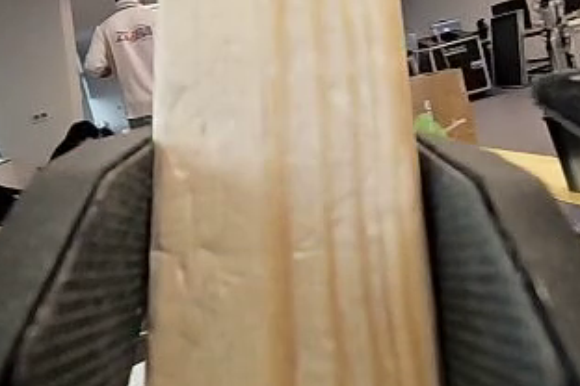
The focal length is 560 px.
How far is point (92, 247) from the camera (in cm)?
6.8
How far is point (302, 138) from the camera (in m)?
0.080
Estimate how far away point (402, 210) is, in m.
0.075
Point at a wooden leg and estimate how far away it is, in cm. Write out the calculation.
Location: (274, 43)
Endpoints: (155, 115), (411, 115)
Span in the image = 411 - 155 = 256 px
Real span ~ 3.7 cm
Depth = focal length * real span / span in the image = 560 * 3.7 / 256 = 8.1 cm
